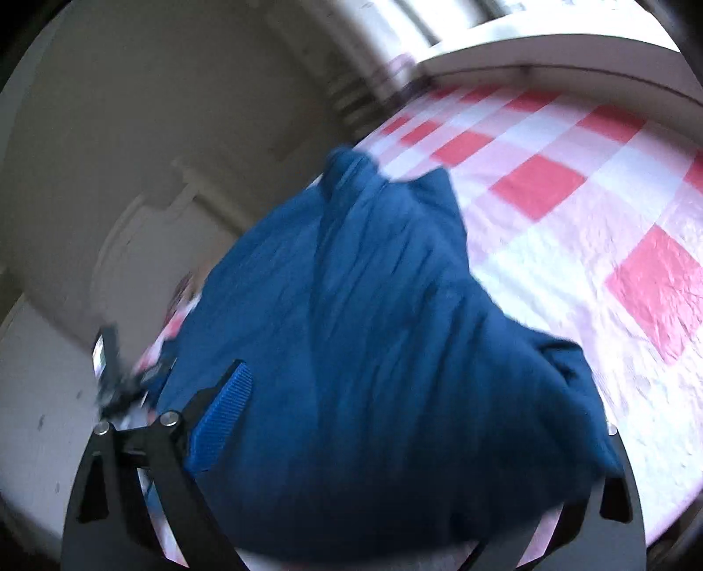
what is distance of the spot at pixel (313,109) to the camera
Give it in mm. Close to 964 millimeters.
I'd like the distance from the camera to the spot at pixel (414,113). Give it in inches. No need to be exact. That's 15 inches.
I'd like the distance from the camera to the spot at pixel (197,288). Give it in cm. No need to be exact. It's about 110 centimeters away.
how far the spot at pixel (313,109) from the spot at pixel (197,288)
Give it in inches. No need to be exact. They're about 37 inches apart.
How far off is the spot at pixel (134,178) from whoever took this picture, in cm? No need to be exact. The camera is 92 centimeters from the spot at pixel (134,178).
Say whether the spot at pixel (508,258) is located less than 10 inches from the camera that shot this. Yes
